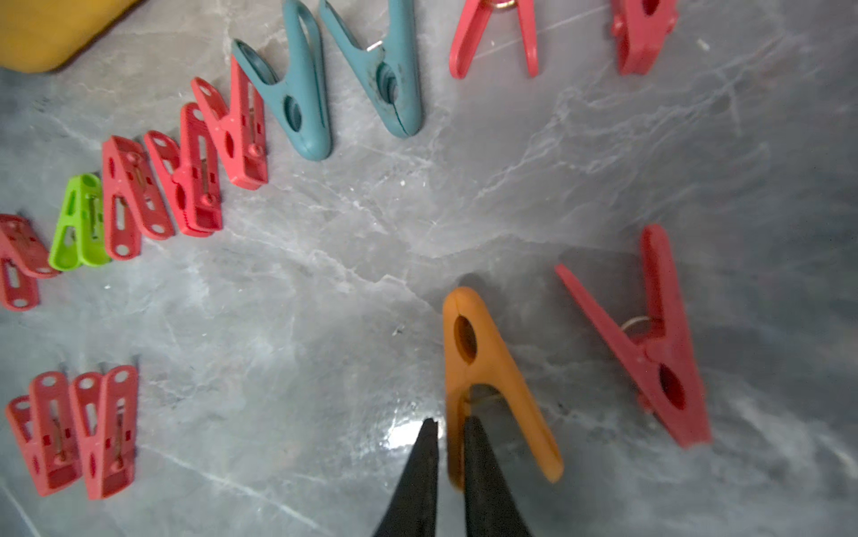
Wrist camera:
**Sweeping your gaze from the left side of the picture, which of the green clothespin at [87, 239] or the red clothespin at [657, 356] would you notice later?**
the red clothespin

**Which side of the frame, right or left, would you cut away to lose the green clothespin at [87, 239] while keeping the red clothespin at [657, 356]?**
left

**Which is nearer to bumping into the bottom border of the picture: the green clothespin at [87, 239] or the red clothespin at [657, 356]?**
the red clothespin

